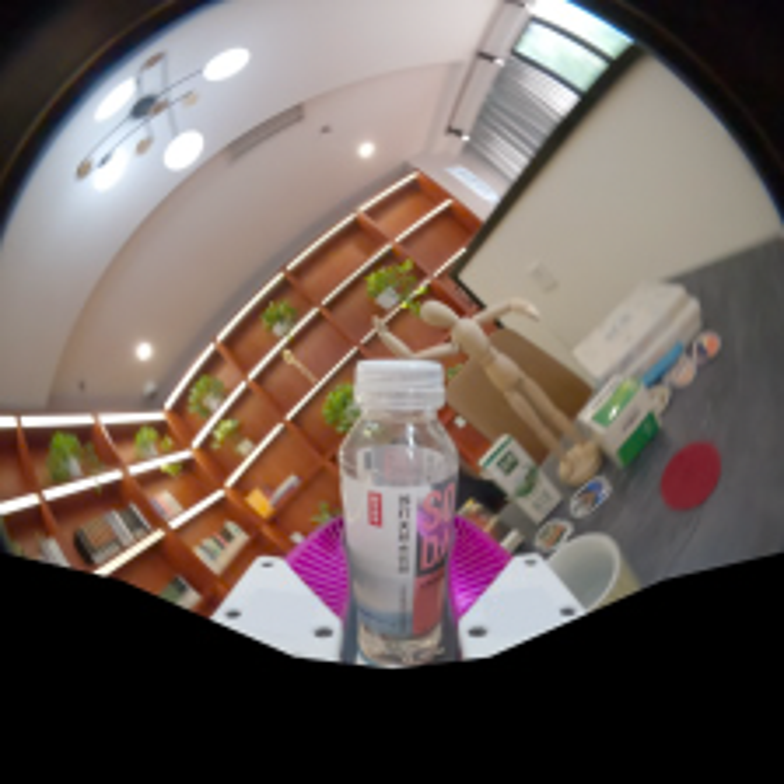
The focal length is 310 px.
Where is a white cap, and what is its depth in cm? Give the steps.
Location: (411, 376)
Opposite edges: (399, 362), (399, 411)
Apparent size = 411 - 362 = 49 px
Actual size ≈ 1.6 cm
Depth = focal length × actual size / apparent size = 310 × 1.6 / 49 = 10.1 cm
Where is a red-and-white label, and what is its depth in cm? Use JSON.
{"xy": [379, 526], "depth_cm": 9.8}
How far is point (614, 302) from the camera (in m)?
0.685
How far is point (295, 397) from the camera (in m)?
2.399
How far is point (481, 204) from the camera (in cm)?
234.1
